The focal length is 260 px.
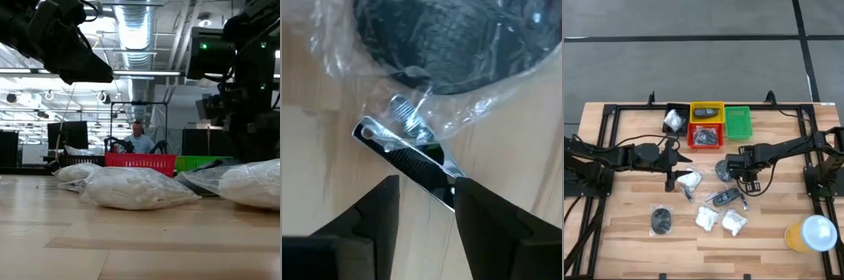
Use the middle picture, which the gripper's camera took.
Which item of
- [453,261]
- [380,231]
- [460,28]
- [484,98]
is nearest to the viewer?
[380,231]

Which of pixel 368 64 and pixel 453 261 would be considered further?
pixel 453 261

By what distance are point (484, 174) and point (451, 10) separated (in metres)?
0.082

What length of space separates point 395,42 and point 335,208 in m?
0.083

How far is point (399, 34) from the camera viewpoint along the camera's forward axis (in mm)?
103

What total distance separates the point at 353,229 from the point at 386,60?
0.072m

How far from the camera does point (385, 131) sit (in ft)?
0.391

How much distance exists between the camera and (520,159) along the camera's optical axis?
14.3 cm

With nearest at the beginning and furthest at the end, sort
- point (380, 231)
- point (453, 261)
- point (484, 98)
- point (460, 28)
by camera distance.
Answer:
point (380, 231) < point (460, 28) < point (484, 98) < point (453, 261)

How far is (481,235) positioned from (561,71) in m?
0.099

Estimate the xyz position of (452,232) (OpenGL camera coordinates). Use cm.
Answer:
(1.7, -5.3, -14.7)

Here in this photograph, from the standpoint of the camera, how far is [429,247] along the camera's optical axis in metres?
0.146

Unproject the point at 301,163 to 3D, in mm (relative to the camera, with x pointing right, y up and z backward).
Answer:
(-56, -11, -115)

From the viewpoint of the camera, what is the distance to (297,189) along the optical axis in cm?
11.8

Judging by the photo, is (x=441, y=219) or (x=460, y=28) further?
(x=441, y=219)

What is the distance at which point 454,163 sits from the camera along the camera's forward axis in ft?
0.437

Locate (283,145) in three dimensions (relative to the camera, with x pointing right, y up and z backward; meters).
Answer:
(-0.062, -0.002, -0.111)

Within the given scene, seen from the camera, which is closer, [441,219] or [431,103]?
[431,103]

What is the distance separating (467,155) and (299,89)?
0.283 ft

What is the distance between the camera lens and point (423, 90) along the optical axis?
0.114m

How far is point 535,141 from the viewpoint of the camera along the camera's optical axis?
0.142 meters

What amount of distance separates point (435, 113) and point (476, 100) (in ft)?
0.070

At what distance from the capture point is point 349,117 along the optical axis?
0.114 m
